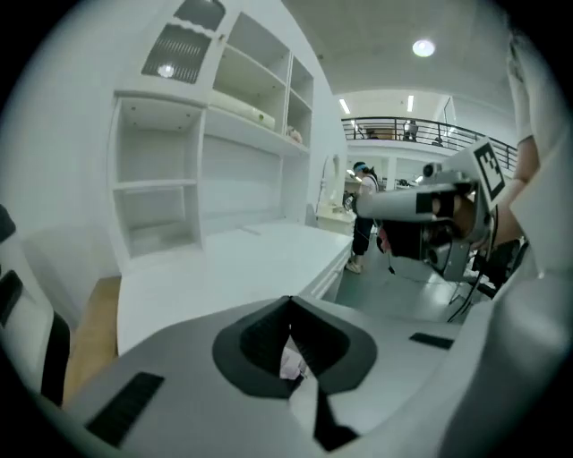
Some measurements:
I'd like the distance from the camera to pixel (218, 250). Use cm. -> Around 48.2cm.
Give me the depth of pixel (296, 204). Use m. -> It's about 0.975m away.
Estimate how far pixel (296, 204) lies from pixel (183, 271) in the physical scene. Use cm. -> That's roughly 80.5cm.
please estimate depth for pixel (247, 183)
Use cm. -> It's 78.7cm away.
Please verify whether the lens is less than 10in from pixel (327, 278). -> Nope
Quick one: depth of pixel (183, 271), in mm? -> 324mm.
